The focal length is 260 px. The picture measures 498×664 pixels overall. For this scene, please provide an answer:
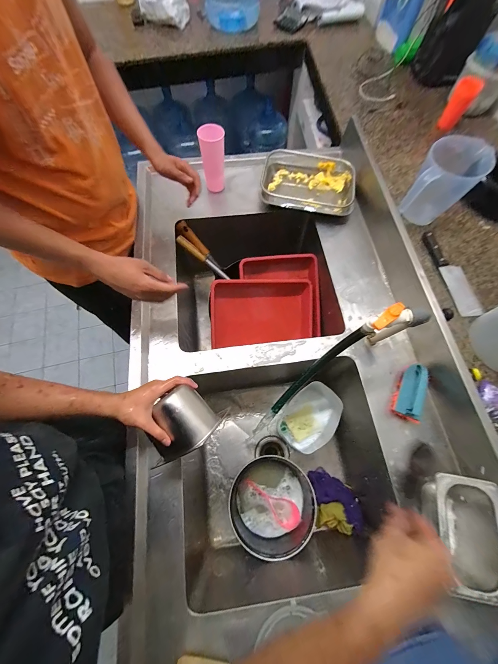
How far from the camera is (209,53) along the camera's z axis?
1194mm

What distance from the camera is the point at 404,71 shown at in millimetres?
1046

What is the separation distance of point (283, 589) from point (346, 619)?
1.238ft

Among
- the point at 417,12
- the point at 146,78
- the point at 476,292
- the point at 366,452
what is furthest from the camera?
the point at 146,78

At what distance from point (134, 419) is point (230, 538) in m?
0.56

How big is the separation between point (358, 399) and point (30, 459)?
753 mm

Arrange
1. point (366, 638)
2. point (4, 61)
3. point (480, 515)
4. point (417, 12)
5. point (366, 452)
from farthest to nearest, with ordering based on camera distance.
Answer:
1. point (417, 12)
2. point (366, 452)
3. point (480, 515)
4. point (4, 61)
5. point (366, 638)

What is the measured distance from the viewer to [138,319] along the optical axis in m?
0.69

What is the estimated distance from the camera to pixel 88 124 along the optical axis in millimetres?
512

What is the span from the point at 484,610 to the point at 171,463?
69.6 cm

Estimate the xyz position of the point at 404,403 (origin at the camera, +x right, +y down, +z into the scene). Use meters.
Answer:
(0.358, 0.163, 0.587)

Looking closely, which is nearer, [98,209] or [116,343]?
[98,209]

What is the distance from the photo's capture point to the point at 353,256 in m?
0.78

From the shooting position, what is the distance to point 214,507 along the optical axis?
794 mm

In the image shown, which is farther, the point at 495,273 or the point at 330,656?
the point at 495,273

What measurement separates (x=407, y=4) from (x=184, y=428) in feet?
5.75

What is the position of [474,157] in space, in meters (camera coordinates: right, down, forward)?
(0.605, -0.470, 0.686)

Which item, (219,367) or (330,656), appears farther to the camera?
(219,367)

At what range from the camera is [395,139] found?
36.57 inches

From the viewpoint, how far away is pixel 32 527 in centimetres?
22.1

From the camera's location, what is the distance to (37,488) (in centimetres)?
24.9

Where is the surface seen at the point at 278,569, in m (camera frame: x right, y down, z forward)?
(0.072, 0.581, 0.626)

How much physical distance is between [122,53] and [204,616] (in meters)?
1.96
